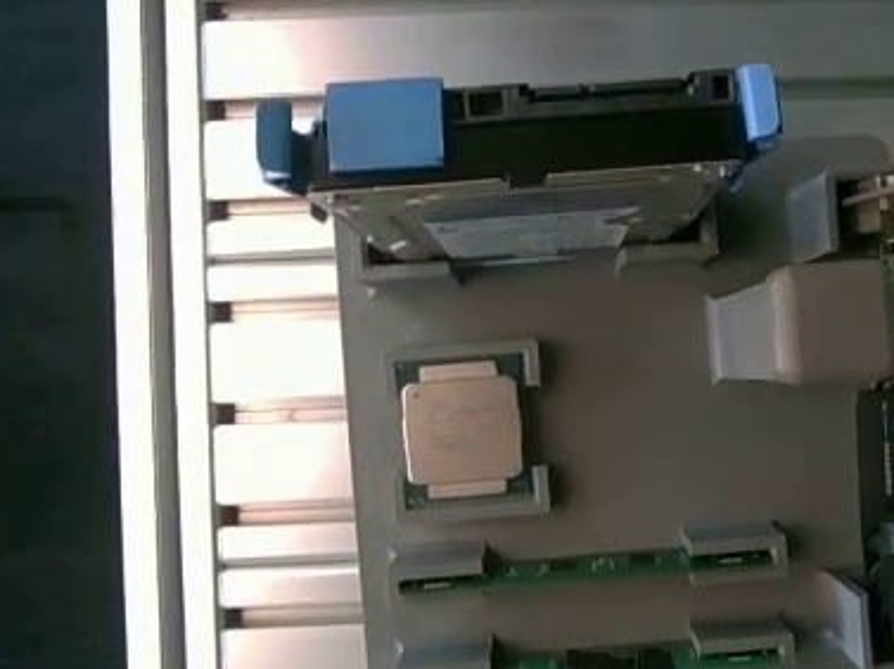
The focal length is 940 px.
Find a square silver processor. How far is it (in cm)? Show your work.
Location: (463, 425)
Edge pixels: (456, 365), (468, 497)
Size in pixels = √((468 − 456)² + (497 − 365)²) = 133 px
Actual size ≈ 4.9 cm
Distance = focal length × actual size ÷ size in pixels = 940 × 4.9 ÷ 133 = 34.6 cm
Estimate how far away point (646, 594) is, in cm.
35.8
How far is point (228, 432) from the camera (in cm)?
36.5
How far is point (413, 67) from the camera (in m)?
0.37
